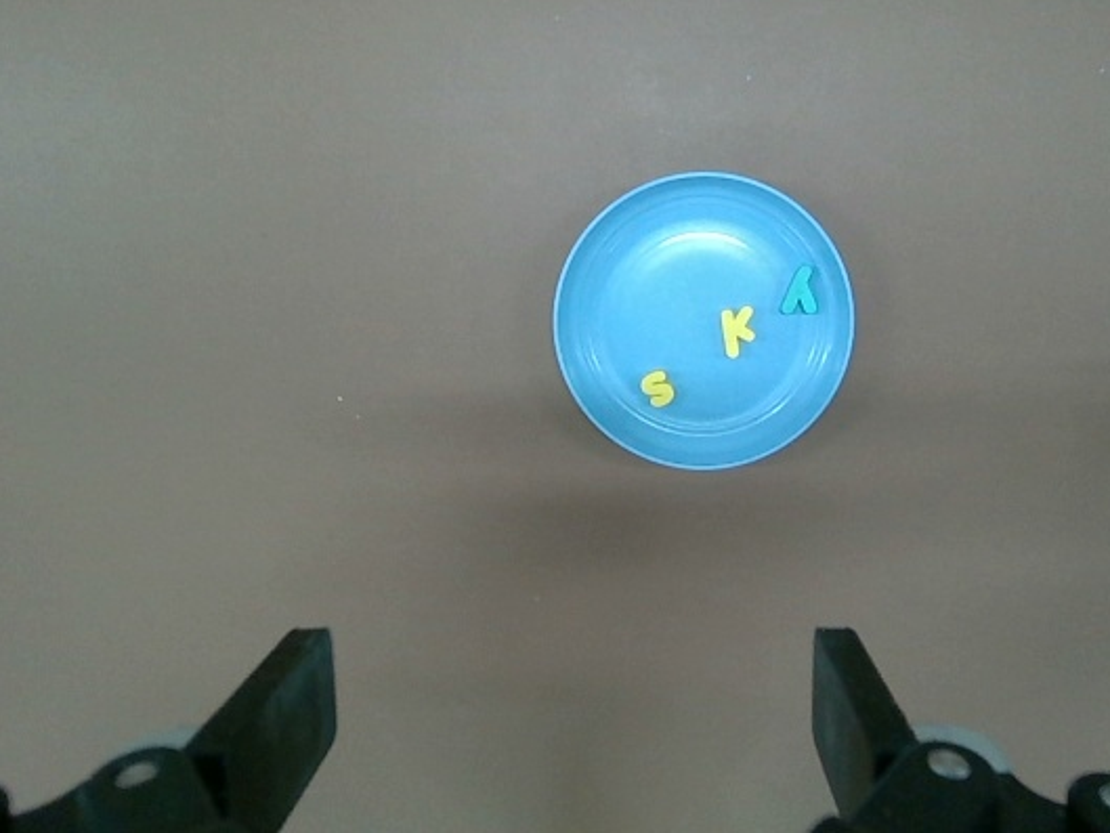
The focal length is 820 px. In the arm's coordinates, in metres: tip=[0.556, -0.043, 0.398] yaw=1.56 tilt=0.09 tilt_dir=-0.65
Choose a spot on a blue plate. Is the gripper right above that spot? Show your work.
Blue plate: pixel (643, 278)
Spot straight below the gripper: (644, 336)
Gap right in the picture ≈ 0.000 m
Gap up in the picture ≈ 0.040 m
Picture right, in the arm's axes = (cos(yaw), sin(yaw)) = (cos(1.56), sin(1.56)) = (0.011, 1.000)
Picture up, in the arm's axes = (-sin(yaw), cos(yaw)) = (-1.000, 0.011)
Move = gap right × picture right + gap up × picture up = 0.000 × (0.011, 1.000) + 0.040 × (-1.000, 0.011) = (-0.040, 0.000) m
New position = tip + move = (0.556, -0.043) + (-0.040, 0.000) = (0.516, -0.043) m
Distance to move = √((-0.040)² + 0.000²) = 0.040 m
Lined up (within 0.02 m)? 0.040 ≥ 0.02, so no
